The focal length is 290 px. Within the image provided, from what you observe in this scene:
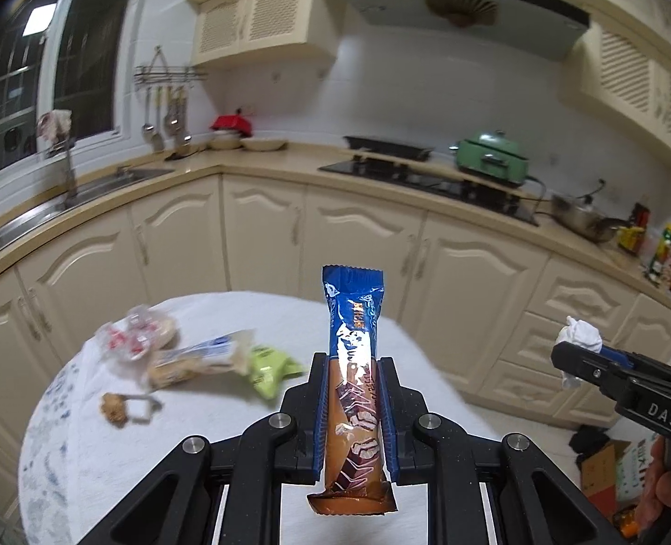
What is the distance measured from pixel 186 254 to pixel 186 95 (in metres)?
0.920

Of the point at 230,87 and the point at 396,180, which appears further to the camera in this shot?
the point at 230,87

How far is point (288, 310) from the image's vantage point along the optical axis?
1.394 ft

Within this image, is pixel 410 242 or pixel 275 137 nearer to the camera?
pixel 410 242

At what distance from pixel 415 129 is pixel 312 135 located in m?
0.510

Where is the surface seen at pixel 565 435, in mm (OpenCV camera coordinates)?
(992, 691, 869)

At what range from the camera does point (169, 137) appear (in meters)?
1.253

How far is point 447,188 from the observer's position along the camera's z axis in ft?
2.966

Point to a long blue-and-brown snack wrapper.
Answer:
(354, 385)

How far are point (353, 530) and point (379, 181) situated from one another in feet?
2.849

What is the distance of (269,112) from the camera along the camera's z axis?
141.9 cm

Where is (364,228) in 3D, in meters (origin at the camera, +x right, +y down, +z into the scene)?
(0.092, -0.141, 0.949)

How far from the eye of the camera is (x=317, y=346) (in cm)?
36.4

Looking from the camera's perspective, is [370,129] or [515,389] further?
[370,129]

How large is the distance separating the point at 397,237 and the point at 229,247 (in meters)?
0.707

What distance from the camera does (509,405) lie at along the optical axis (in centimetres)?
101.2

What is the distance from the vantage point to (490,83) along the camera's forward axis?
0.968m

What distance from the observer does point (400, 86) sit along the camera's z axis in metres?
1.139
